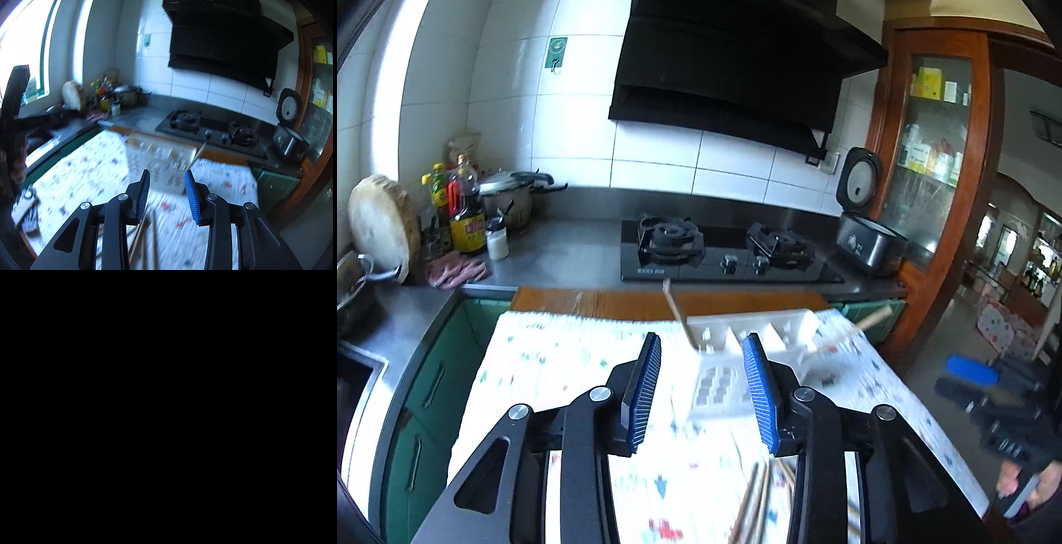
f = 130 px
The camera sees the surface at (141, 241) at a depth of 23.2 cm.
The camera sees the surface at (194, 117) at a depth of 88.4 cm.
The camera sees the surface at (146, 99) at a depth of 117.6 cm.
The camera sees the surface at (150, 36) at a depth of 88.2 cm.
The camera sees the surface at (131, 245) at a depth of 21.8 cm.
